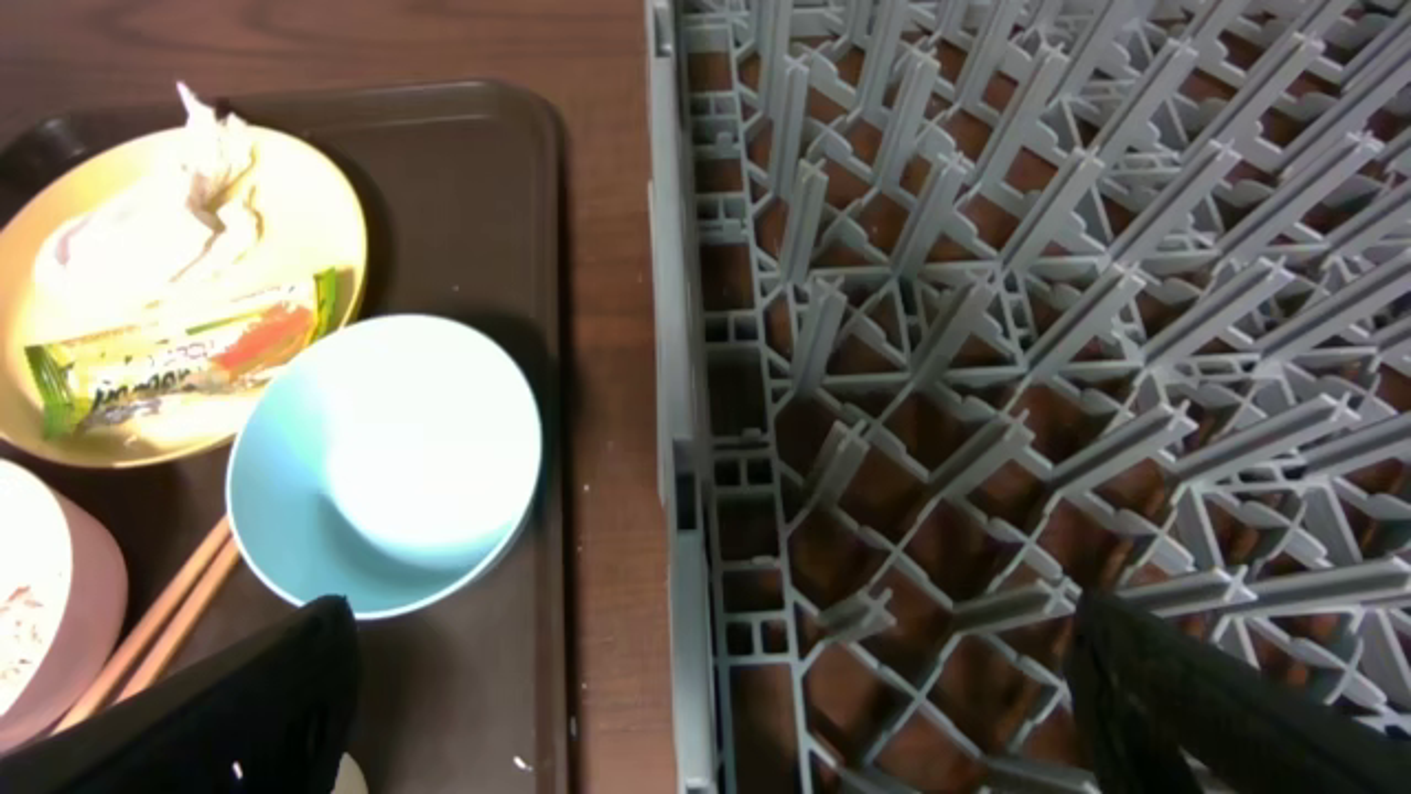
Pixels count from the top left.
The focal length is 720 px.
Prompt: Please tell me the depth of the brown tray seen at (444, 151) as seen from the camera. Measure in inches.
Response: Its depth is about 15.1 in.

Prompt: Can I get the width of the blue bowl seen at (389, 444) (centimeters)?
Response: 11.7 cm or so.

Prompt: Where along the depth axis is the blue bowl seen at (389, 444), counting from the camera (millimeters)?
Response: About 309 mm from the camera.

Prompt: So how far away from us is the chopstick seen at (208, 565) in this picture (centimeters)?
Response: 29.8 cm, roughly.

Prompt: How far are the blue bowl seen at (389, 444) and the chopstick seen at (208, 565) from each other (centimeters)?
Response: ~8.9 cm

